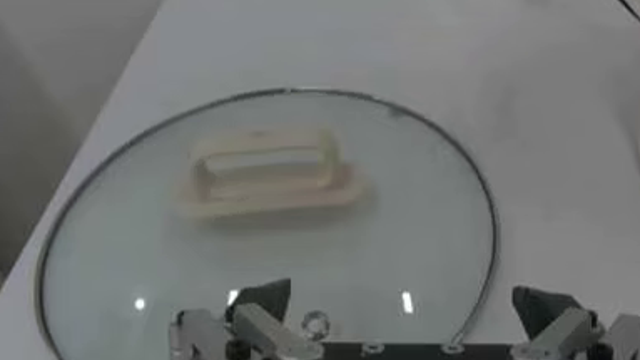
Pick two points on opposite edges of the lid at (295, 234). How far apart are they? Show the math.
True size ≈ 27.8 cm
Opposite edges: (40, 321), (478, 172)
Apparent size = √((478 − 40)² + (321 − 172)²) = 463 px
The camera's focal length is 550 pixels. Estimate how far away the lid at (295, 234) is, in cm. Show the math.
Depth = focal length × true size / apparent size = 550 × 27.8 / 463 = 33.0 cm
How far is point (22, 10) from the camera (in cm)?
62.6
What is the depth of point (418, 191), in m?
0.367
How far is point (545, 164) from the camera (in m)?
0.388
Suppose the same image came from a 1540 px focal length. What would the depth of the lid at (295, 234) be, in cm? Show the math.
Depth = focal length × true size / apparent size = 1540 × 27.8 / 463 = 92.5 cm
